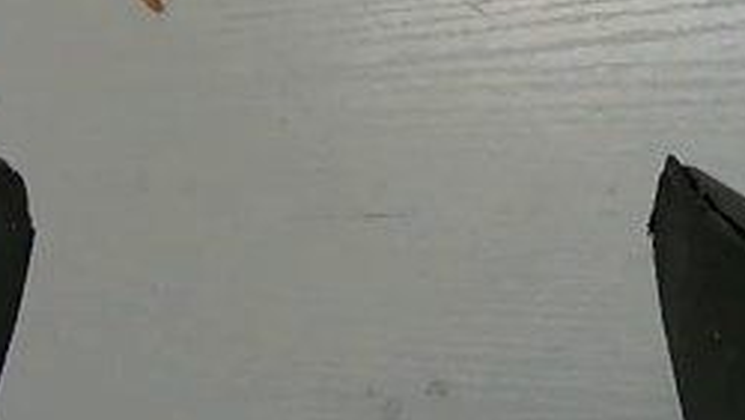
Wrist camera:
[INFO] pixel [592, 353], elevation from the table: 0 in.
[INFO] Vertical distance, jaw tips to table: 7 in.
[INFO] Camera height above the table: 13 in.
